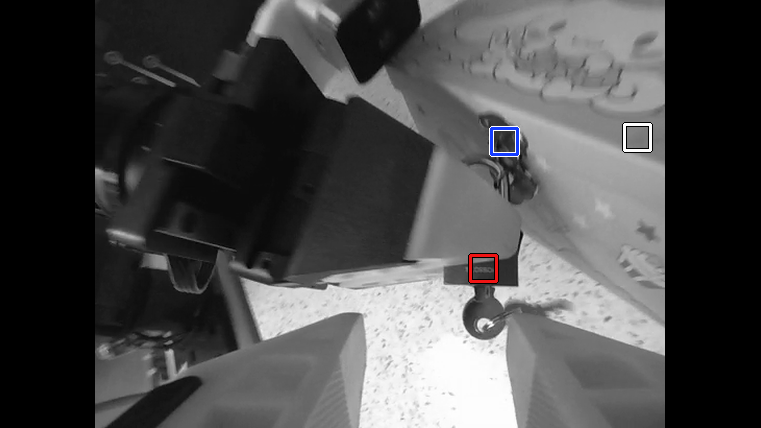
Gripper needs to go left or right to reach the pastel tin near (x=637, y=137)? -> right
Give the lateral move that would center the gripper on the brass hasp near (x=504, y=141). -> right 2.3 cm
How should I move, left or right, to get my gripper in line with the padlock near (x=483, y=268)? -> right
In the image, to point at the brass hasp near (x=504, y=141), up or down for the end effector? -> up
